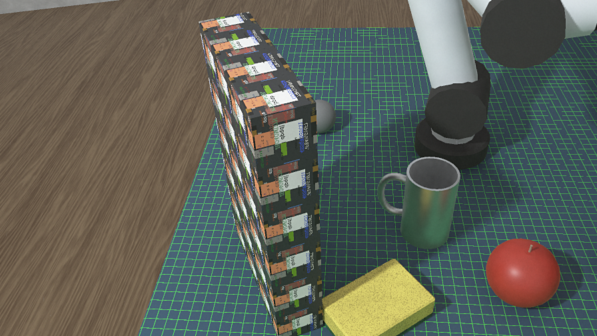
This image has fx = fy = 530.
Input: What's the camera's distance to the sponge at (378, 304) in inches? Reply in plain English.
Output: The sponge at (378, 304) sits about 23.8 in away.
Input: Find the distance between the mug at (424, 203) and the camera. (Unit: inches) Reply in plain English.
Output: Approximately 25.8 in.
Input: From where this photo was taken, how far away is the box at (268, 167) in inches? Reply in plain English.
Output: The box at (268, 167) sits about 17.6 in away.
Input: Length of the straight line joining the sponge at (378, 304) and the spot at pixel (358, 282) in inches? Reply in plain English.
Output: Just about 1.5 in.
Input: Please give distance of the box at (268, 167) from the mug at (424, 203). (Unit: inches) Reply in plain English.
Output: I get 11.0 in.
Input: Tell me how far into the scene the spot at pixel (230, 188) sits, measured from the camera. (Unit: inches) Reply in plain English.
Output: Around 26.6 in.
Input: I want to know how far the spot at pixel (260, 276) is from the camera. (Unit: inches) Reply in plain English.
Output: Roughly 24.0 in.
